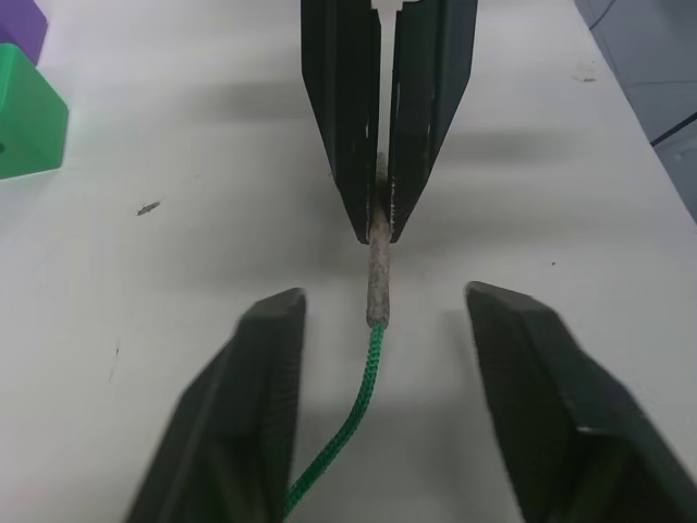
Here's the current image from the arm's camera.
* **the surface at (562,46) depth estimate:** 0.16 meters.
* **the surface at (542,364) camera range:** 0.06 meters.
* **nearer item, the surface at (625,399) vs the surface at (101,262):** The surface at (625,399).
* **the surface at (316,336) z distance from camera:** 0.11 meters.
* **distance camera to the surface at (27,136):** 0.13 meters.
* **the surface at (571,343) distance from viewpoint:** 0.07 meters.
